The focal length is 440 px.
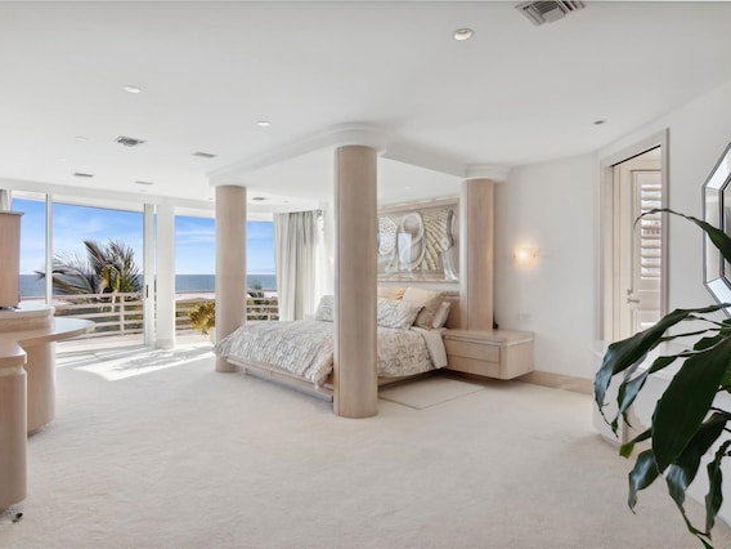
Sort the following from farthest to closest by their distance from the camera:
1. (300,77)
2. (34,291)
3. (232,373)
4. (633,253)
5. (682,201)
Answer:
(34,291) > (232,373) > (633,253) > (682,201) > (300,77)

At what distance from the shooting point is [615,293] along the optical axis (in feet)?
14.4

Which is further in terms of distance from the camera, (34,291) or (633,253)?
(34,291)

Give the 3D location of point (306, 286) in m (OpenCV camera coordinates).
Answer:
(-1.03, 0.21, 7.71)

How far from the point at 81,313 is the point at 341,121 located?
6.14 m

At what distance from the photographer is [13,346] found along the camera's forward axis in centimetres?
256

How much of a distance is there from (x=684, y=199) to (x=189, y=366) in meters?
5.51

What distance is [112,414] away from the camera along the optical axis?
3.77 meters

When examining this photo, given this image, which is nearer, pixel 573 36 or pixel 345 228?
pixel 573 36

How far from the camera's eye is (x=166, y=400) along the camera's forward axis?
13.8 feet

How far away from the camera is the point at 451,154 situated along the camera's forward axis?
4619mm

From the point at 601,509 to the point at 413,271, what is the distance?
4074 millimetres

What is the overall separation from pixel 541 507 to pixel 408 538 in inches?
30.5

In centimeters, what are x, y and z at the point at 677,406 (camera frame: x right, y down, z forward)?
(65, 27, 94)

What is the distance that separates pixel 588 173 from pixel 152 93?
13.5 ft

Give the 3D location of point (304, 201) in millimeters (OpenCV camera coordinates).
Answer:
(-1051, -1247, 7549)

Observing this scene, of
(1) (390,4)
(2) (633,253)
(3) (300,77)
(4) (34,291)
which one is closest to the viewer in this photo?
(1) (390,4)

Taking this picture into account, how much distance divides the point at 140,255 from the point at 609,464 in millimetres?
6960

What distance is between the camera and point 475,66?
263 centimetres

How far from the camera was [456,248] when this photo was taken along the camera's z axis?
5.69m

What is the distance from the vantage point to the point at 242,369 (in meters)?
5.47

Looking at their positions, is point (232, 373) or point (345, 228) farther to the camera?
point (232, 373)

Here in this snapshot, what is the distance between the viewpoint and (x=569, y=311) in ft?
15.8
